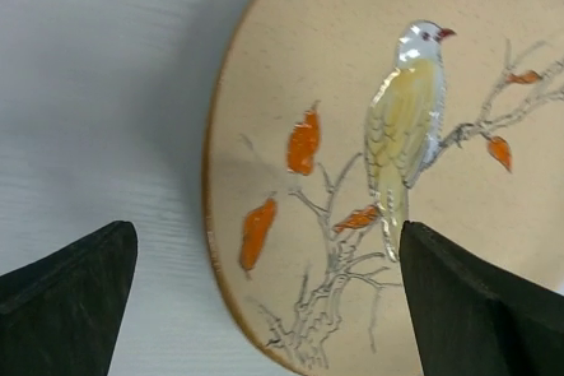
L/R of the cream plate seen at 423,120 w.r.t. gripper:
right
depth reading for the cream plate seen at 423,120:
0.209 m
